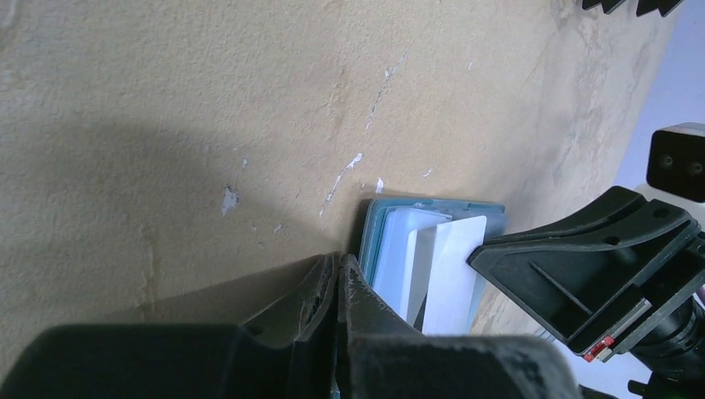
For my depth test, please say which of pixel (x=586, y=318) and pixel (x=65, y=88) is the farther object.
pixel (x=586, y=318)

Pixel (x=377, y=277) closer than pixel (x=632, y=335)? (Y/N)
Y

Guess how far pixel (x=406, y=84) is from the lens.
about 15.2 cm

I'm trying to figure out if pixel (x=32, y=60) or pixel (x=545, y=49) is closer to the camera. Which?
pixel (x=32, y=60)

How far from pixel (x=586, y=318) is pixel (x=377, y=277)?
about 13.8 cm

